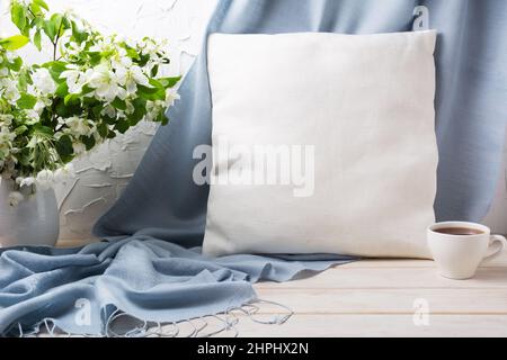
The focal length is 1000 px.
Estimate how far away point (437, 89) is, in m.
1.727
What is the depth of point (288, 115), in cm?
162.7
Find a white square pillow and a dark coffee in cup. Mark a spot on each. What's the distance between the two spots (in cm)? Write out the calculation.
White square pillow: pixel (322, 142), depth ≈ 162.1 cm
Dark coffee in cup: pixel (459, 231), depth ≈ 157.6 cm
Gap in the image plane ≈ 25.4 cm
Depth gap = 162.1 - 157.6 = 4.5 cm
Distance = √(gap in the image plane² + depth gap²) = √(25.4² + 4.5²) = 25.8 cm
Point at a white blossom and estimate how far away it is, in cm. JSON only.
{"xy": [105, 83], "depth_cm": 150.9}
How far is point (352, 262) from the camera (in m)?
1.657
